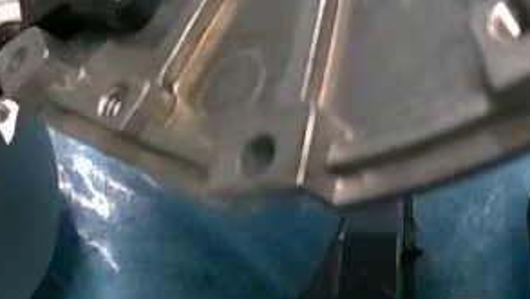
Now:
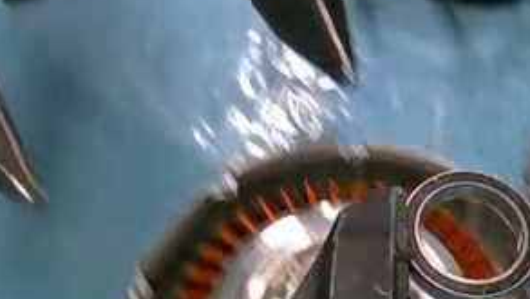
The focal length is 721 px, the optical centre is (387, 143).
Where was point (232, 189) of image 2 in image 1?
out of view
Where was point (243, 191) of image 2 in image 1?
out of view
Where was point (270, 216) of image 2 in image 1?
out of view
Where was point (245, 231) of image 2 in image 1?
out of view
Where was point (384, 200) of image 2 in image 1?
on the gripper
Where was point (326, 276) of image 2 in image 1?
on the gripper
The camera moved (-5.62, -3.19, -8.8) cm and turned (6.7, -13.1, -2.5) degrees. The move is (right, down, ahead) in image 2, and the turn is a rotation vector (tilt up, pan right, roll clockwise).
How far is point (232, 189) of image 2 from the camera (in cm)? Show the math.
Same point in image 1: out of view, so can't triangulate
Depth by eye ≈ 18.1 cm
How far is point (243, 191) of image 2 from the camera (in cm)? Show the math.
Same point in image 1: out of view, so can't triangulate
Depth by eye ≈ 18.3 cm
